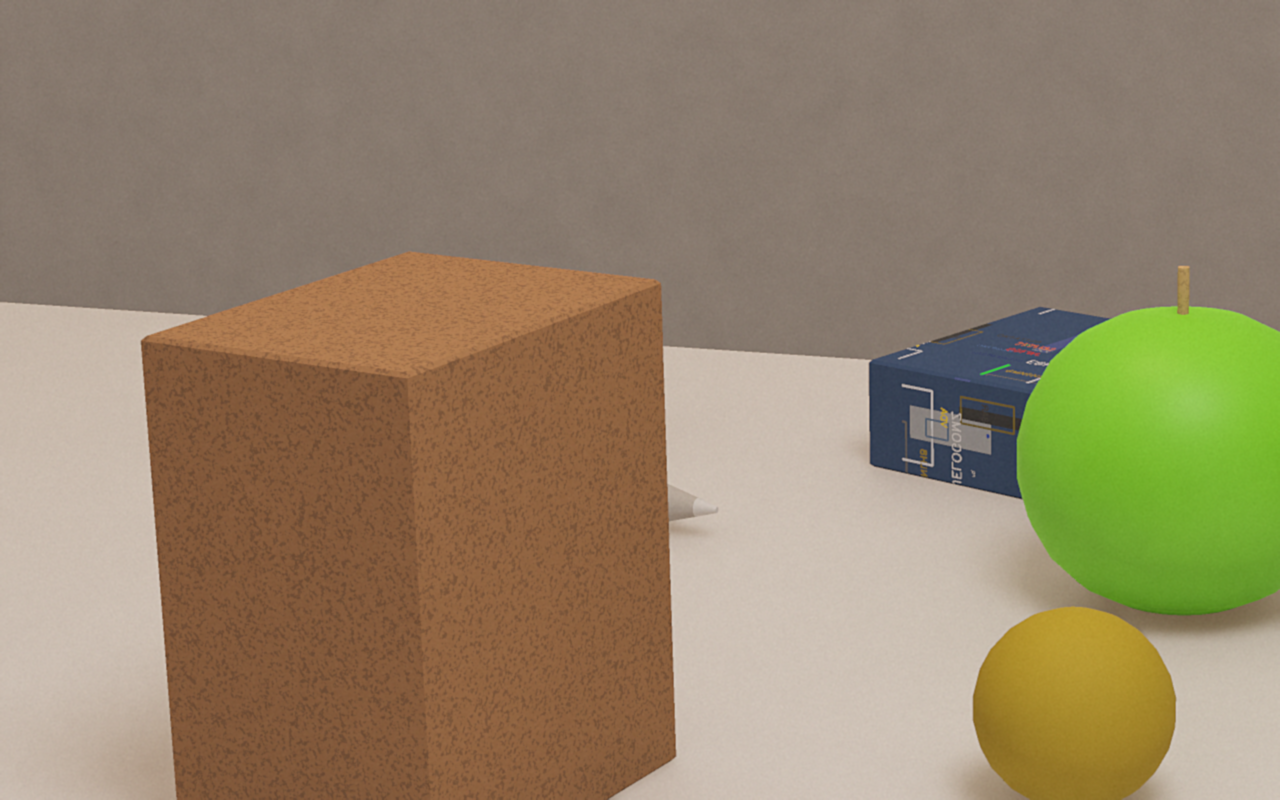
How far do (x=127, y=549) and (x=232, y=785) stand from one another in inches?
7.58

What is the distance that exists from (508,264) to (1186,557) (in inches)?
6.24

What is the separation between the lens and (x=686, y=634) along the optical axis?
0.66 m

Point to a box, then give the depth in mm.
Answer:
(416, 536), 508 mm

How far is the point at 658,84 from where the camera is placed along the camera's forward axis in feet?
13.01

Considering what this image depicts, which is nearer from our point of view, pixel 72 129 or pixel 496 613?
pixel 496 613

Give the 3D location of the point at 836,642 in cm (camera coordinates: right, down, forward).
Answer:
(4.2, 5.2, 64.9)

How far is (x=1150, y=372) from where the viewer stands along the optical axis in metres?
0.63

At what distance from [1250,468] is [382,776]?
0.20 metres

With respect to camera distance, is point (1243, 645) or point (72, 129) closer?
point (1243, 645)

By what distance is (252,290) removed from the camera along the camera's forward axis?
4.31m

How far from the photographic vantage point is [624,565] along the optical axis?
0.56 metres

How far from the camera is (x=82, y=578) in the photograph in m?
0.71

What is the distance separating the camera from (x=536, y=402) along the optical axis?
533mm

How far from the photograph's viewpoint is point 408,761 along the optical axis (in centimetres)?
52.1

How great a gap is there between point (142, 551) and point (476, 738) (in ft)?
0.72

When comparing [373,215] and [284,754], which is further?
[373,215]

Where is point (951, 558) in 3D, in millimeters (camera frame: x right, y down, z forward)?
(72, 37, 701)
